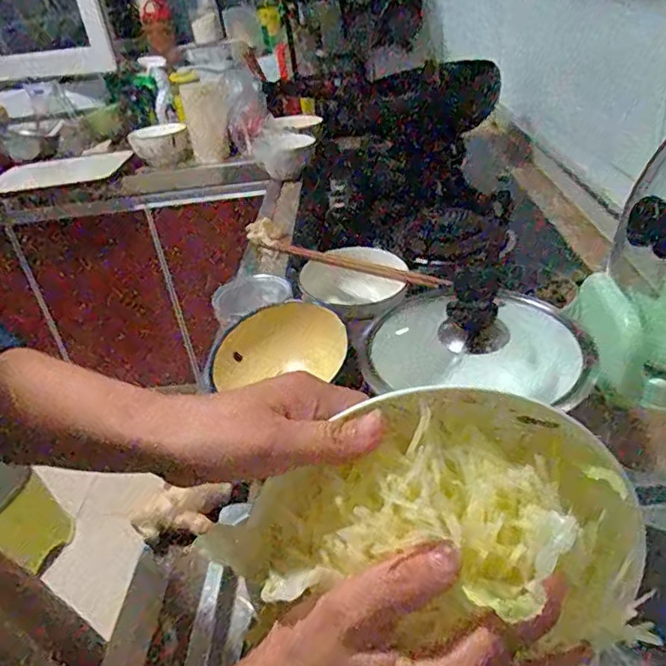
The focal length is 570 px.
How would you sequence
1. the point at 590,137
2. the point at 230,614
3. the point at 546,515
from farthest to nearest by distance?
the point at 590,137, the point at 230,614, the point at 546,515

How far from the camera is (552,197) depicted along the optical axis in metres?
0.891

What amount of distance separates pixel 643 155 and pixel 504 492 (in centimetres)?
59.5

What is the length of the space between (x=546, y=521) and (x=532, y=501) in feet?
0.033

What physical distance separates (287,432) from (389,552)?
0.223 feet

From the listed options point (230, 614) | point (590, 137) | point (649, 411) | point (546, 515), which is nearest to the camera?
point (546, 515)

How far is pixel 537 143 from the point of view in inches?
34.55

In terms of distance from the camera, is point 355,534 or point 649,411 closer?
point 355,534

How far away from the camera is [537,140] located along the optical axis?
2.850ft

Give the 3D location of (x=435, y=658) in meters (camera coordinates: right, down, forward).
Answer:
(0.042, 0.134, 0.238)

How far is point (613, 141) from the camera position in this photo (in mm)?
717

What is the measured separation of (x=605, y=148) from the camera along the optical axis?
743 mm

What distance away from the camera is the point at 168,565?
451 millimetres

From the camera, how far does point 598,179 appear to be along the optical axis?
0.795 metres

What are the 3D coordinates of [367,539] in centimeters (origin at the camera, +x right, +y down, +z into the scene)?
(1.5, 9.1, 25.5)

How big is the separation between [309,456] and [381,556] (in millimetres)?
52

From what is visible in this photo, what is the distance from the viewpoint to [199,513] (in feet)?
1.514

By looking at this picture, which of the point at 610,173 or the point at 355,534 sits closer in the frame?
the point at 355,534

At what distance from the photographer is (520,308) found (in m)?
0.520

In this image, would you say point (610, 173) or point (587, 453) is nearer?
point (587, 453)

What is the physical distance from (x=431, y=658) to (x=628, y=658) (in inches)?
13.41

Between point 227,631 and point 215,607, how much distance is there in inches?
0.71

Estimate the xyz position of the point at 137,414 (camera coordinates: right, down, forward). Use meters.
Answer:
(-0.092, 0.039, 0.273)
